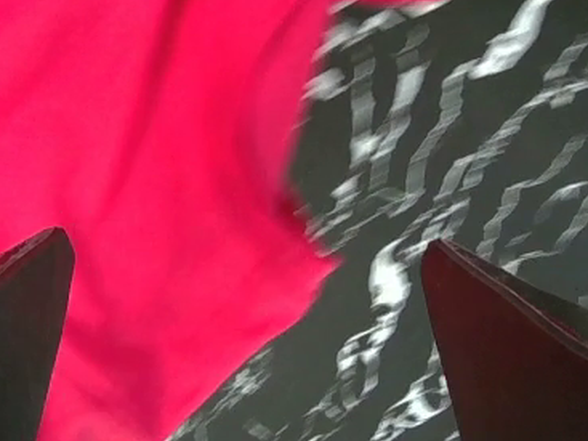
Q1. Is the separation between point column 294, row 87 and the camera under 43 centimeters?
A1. Yes.

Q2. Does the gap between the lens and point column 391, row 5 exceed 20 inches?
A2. No.

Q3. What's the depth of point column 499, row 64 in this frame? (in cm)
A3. Around 28.1 centimeters.

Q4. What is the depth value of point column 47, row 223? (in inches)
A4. Around 9.3 inches.

